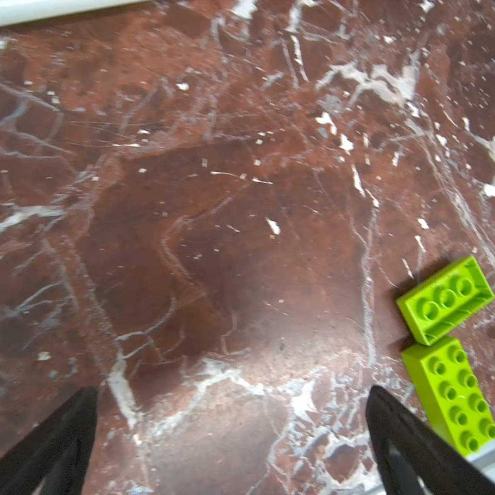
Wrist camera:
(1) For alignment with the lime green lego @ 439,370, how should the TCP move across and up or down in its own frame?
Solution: right: 13.8 cm; down: 6.1 cm
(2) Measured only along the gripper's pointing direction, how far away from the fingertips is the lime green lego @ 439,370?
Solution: 6.5 cm
